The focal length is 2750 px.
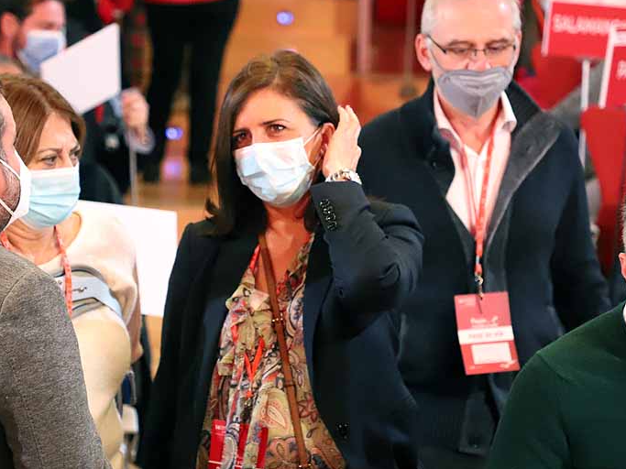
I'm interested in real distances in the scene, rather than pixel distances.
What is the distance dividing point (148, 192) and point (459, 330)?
25.5ft

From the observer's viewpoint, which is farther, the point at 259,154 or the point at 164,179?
the point at 164,179

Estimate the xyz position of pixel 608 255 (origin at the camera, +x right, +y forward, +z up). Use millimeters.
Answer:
(1074, 10042, -75)

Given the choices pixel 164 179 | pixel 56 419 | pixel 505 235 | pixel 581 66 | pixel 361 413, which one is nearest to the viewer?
pixel 56 419

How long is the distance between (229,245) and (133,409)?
2.81 m

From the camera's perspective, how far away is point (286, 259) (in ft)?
18.8

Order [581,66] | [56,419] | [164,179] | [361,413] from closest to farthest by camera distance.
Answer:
[56,419] < [361,413] < [581,66] < [164,179]

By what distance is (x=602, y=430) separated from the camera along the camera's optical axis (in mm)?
4341

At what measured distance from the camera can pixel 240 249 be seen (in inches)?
226

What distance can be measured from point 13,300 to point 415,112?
268 cm

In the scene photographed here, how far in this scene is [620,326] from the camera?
14.9 ft

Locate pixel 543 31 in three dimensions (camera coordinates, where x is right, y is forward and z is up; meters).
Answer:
(0.99, 11.85, 0.87)

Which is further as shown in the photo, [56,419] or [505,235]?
[505,235]

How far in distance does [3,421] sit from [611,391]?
0.97 m

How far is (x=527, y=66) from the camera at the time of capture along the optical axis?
505 inches

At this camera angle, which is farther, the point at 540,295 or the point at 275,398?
the point at 540,295

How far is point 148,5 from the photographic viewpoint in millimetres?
14211

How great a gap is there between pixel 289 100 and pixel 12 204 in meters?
1.34

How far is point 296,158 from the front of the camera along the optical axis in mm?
5636

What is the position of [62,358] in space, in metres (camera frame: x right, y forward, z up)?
(-0.38, 4.19, -0.19)

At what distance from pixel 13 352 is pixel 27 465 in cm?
20

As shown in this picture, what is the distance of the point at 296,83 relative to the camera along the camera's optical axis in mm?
5737

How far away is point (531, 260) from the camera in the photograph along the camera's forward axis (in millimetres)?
6513
